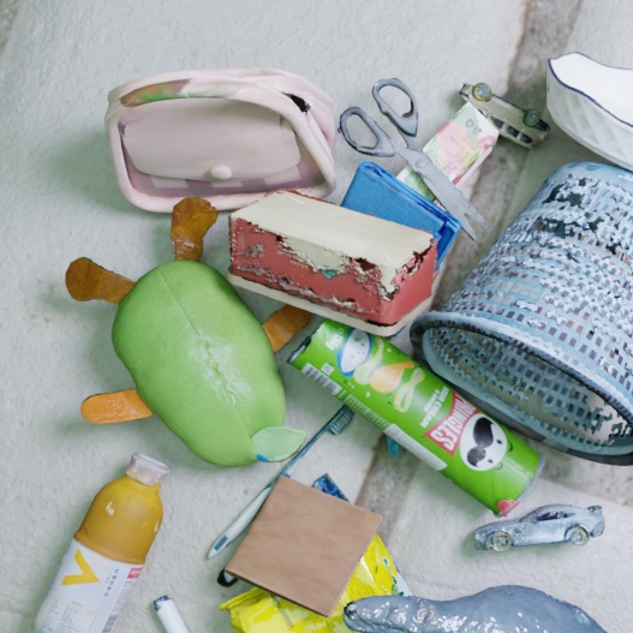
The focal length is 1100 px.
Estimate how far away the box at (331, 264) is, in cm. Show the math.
Edge pixels: (229, 228), (432, 292)
Actual size across the line of sight ≈ 17.9 cm
Apparent size = √((432 − 229)² + (292 − 228)²) = 213 px
Distance = focal length × actual size ÷ apparent size = 1100 × 17.9 ÷ 213 = 92.4 cm
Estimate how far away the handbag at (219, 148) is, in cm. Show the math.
Edge pixels: (108, 144), (336, 134)
Actual size across the line of sight ≈ 18.9 cm
Apparent size = √((336 − 108)² + (144 − 134)²) = 228 px
Distance = focal length × actual size ÷ apparent size = 1100 × 18.9 ÷ 228 = 91.2 cm
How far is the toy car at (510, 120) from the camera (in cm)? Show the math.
Edge pixels: (459, 90), (546, 137)
Actual size across the line of sight ≈ 9.1 cm
Apparent size = √((546 − 459)² + (137 − 90)²) = 99 px
Distance = focal length × actual size ÷ apparent size = 1100 × 9.1 ÷ 99 = 101.1 cm
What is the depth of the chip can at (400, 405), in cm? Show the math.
Edge pixels: (308, 333), (525, 492)
Actual size across the line of sight ≈ 23.6 cm
Apparent size = √((525 − 308)² + (492 − 333)²) = 269 px
Distance = focal length × actual size ÷ apparent size = 1100 × 23.6 ÷ 269 = 96.5 cm
